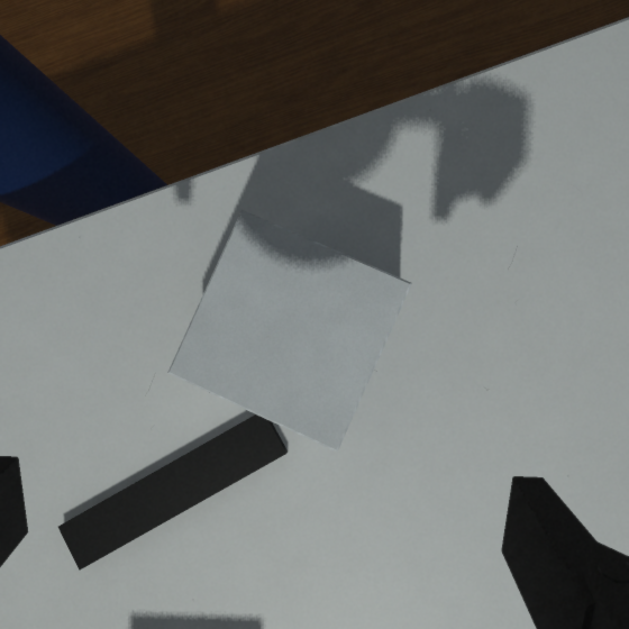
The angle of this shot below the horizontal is 85 degrees.
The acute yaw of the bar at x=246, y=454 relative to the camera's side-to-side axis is 29 degrees.
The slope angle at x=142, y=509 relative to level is 0 degrees.
